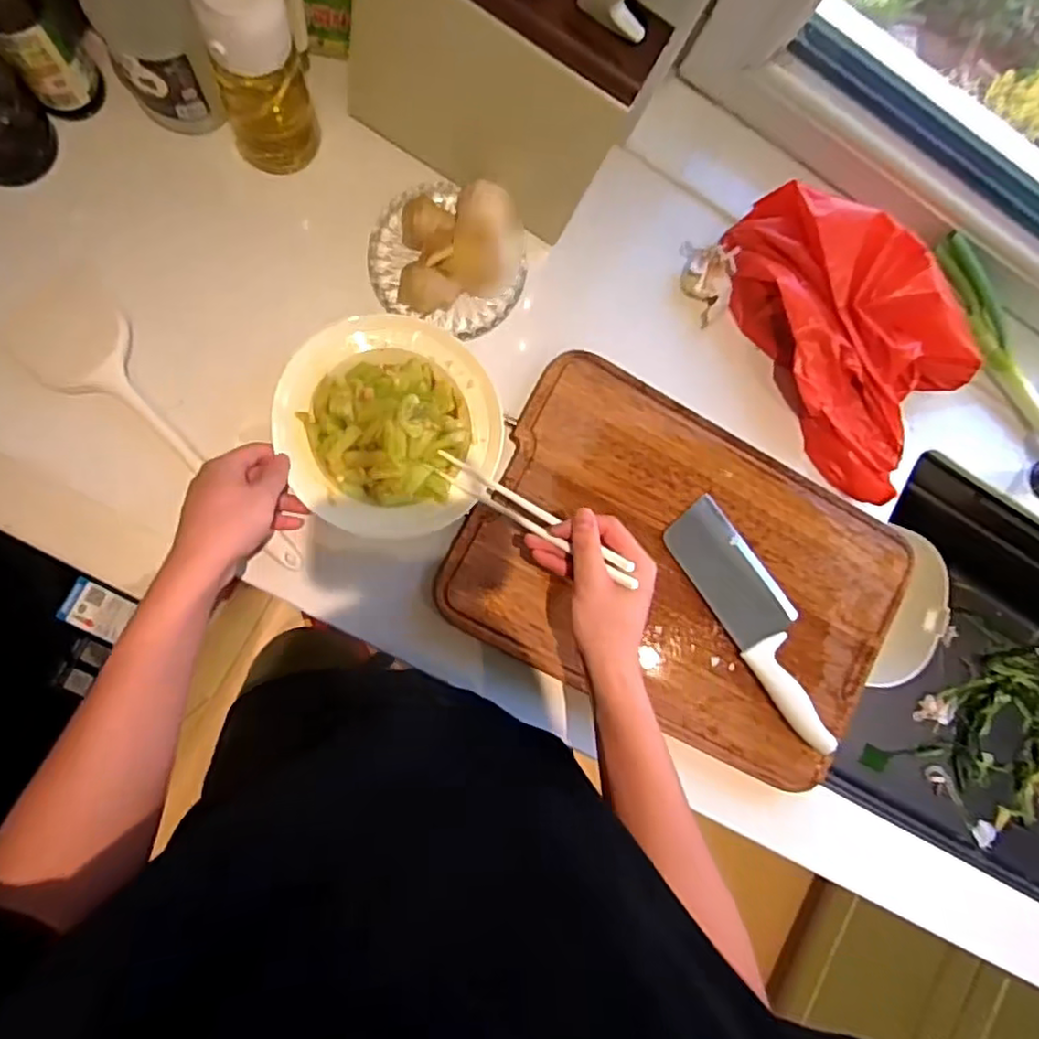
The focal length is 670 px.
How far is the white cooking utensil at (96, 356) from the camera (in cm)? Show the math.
Opposite edges: (34, 297), (301, 565)
True size ≈ 33.6 cm
Apparent size = √((301 − 34)² + (565 − 297)²) = 378 px
Distance from the camera = focal length × true size / apparent size = 670 × 33.6 / 378 = 59.6 cm
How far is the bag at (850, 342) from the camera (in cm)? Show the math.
Opposite edges: (743, 218), (893, 500)
True size ≈ 32.0 cm
Apparent size = √((893 − 743)² + (500 − 218)²) = 319 px
Distance from the camera = focal length × true size / apparent size = 670 × 32.0 / 319 = 67.2 cm
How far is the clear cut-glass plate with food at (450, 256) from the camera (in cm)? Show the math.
Opposite edges: (367, 260), (526, 260)
True size ≈ 15.1 cm
Apparent size = 526 − 367 = 159 px
Distance from the camera = focal length × true size / apparent size = 670 × 15.1 / 159 = 63.6 cm
